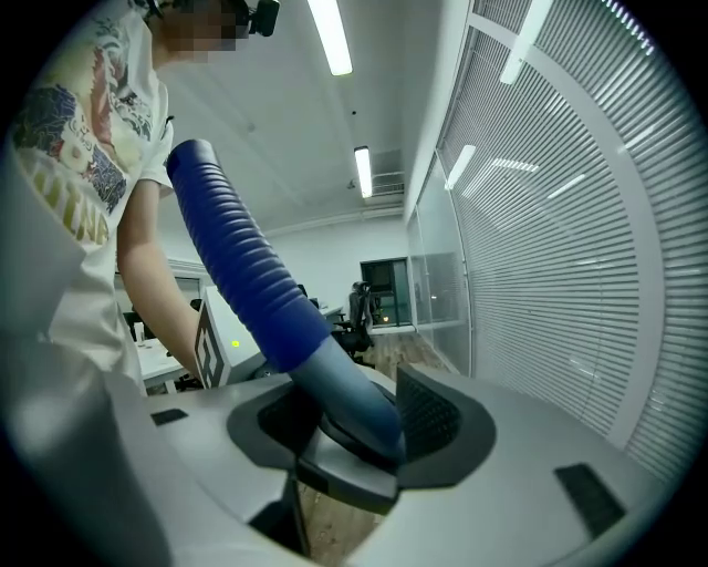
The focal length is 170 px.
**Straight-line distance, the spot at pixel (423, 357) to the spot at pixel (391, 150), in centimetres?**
About 357.0cm apart.

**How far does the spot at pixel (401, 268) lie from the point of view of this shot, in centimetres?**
Close to 407.0cm.

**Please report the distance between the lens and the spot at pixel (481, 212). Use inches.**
Looks like 36.0in.

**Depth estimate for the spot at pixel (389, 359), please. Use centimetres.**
Roughly 231.8cm from the viewpoint.

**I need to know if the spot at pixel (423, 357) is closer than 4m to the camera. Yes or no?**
yes

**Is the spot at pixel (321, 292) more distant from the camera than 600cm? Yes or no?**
no

